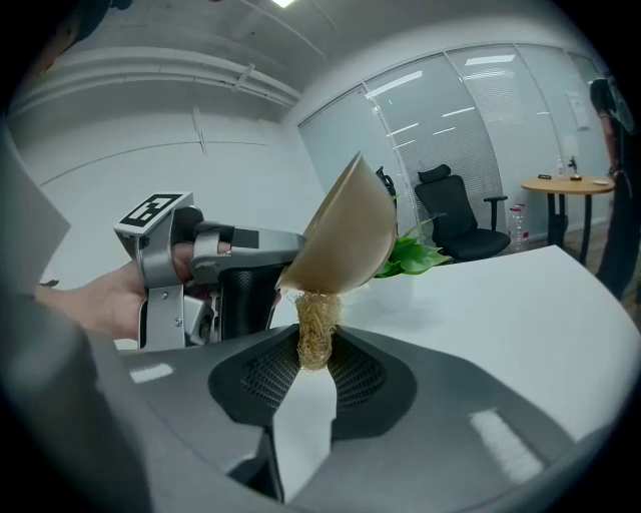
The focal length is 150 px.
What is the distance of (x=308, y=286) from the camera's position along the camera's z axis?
0.313ft

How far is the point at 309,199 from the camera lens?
209.7 centimetres

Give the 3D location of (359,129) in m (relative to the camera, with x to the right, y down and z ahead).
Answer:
(0.494, -1.503, 1.527)

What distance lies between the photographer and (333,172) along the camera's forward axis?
196.0 cm

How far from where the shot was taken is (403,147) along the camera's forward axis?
53.95 inches

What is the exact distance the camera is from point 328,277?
9.2cm

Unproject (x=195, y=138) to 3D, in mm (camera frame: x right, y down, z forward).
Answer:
(-1205, -1114, 1023)

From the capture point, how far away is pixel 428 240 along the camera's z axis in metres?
1.63

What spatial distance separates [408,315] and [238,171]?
1788 millimetres

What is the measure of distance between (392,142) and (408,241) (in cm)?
183.3

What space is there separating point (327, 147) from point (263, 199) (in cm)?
115.5

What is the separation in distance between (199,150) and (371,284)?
179.4cm

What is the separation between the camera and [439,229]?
973mm

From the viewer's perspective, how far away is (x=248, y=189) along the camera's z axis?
143.7 centimetres

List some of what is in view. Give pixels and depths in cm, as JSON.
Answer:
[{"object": "scrubber", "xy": [316, 329], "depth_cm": 9.3}]

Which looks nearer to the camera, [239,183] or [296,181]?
[239,183]

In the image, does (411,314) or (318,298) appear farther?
(411,314)

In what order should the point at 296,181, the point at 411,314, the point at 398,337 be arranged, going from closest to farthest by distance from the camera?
the point at 398,337, the point at 411,314, the point at 296,181
